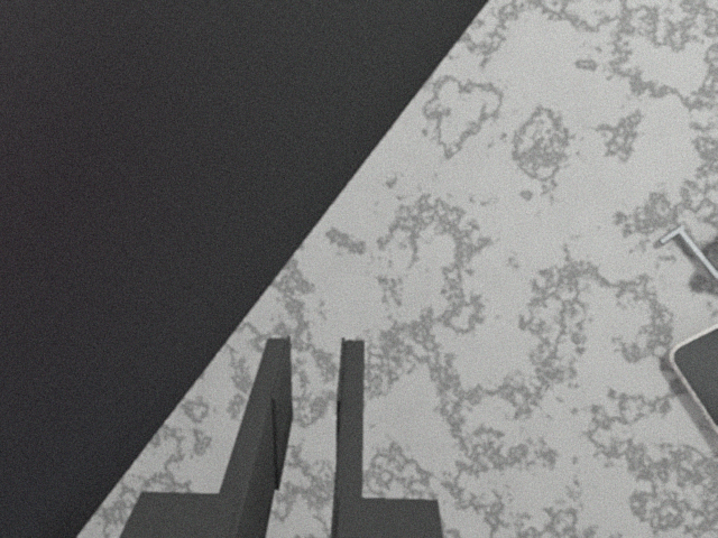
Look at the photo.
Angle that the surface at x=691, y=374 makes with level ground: 0°
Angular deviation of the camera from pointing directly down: 19°
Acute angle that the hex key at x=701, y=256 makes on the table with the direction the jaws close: 54°
